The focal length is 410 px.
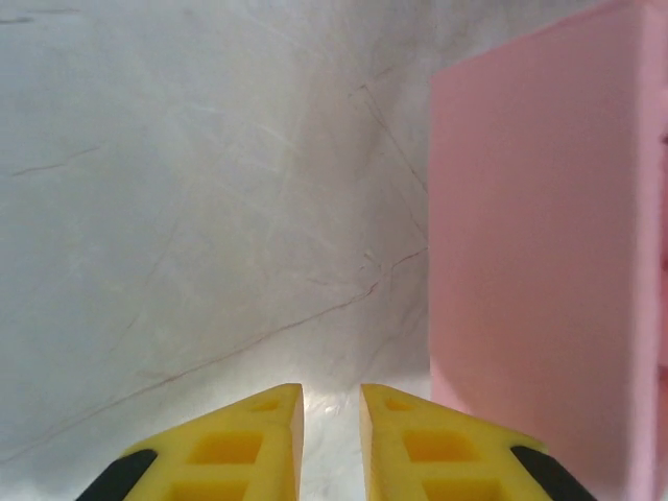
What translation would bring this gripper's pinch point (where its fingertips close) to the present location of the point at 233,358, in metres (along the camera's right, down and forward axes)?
(-0.025, -0.008, 0.012)

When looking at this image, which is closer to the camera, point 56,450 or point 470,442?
point 470,442

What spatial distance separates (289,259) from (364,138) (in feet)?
0.134

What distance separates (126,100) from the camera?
87mm

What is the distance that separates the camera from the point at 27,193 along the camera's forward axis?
0.081 metres

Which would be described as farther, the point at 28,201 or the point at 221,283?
the point at 221,283

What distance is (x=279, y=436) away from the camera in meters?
0.067

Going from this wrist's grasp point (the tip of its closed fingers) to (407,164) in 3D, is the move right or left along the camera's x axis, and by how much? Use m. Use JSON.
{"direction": "right", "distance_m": 0.023}

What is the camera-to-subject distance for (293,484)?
0.241 ft

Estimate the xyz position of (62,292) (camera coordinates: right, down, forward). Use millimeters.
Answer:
(-56, 9, 85)

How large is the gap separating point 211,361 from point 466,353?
6.2 centimetres

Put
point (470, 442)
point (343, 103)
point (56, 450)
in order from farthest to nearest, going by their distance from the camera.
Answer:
1. point (343, 103)
2. point (56, 450)
3. point (470, 442)

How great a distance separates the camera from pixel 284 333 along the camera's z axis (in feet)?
0.364

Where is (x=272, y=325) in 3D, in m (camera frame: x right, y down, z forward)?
(-0.015, 0.019, 0.109)

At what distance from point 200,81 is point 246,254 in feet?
0.137

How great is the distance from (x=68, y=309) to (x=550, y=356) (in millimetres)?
98

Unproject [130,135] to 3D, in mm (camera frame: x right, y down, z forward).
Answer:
(-43, -25, 88)

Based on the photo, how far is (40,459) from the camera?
8.6 centimetres

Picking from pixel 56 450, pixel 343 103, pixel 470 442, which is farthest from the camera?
pixel 343 103

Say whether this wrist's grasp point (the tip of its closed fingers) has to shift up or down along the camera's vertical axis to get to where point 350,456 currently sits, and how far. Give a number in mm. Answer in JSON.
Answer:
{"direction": "down", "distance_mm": 28}

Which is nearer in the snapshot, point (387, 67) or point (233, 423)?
point (233, 423)

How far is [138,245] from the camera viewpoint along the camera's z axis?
0.091 meters

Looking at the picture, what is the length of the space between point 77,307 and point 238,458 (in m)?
0.048

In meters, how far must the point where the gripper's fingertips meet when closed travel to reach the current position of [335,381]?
0.028

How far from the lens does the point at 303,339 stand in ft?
0.373

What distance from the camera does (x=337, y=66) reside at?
110mm

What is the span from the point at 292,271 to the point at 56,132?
6.1cm
